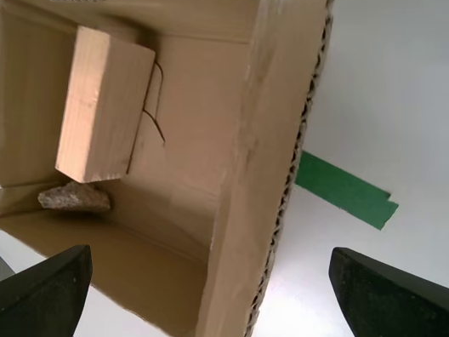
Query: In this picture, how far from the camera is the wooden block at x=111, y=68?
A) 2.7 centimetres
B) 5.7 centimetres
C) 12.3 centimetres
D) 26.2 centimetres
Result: D) 26.2 centimetres
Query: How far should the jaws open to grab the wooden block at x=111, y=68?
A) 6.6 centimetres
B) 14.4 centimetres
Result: A) 6.6 centimetres
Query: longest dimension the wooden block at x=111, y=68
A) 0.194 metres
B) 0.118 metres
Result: B) 0.118 metres
